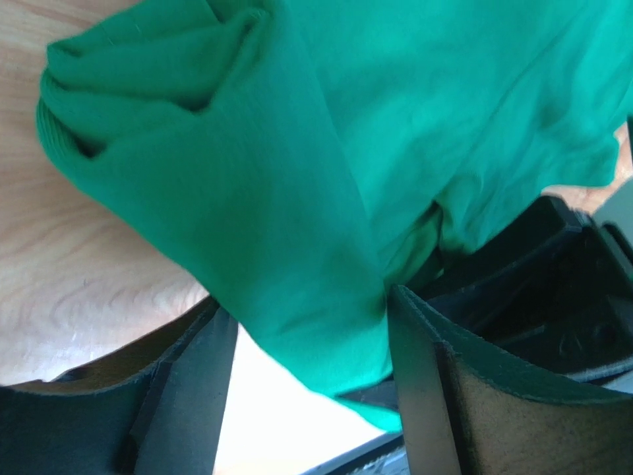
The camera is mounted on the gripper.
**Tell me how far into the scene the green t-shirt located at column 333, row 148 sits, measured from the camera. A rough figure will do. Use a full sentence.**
From the lens, the green t-shirt located at column 333, row 148 is about 13 centimetres away.

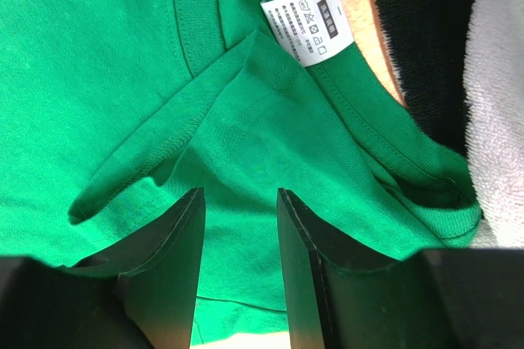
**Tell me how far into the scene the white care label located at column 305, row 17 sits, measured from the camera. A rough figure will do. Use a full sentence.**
From the lens, the white care label located at column 305, row 17 is about 14 centimetres away.

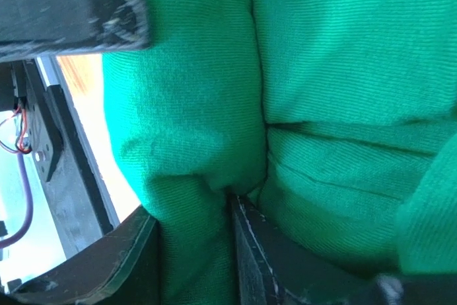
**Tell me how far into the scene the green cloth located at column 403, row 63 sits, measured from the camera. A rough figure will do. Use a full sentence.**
From the lens, the green cloth located at column 403, row 63 is about 9 centimetres away.

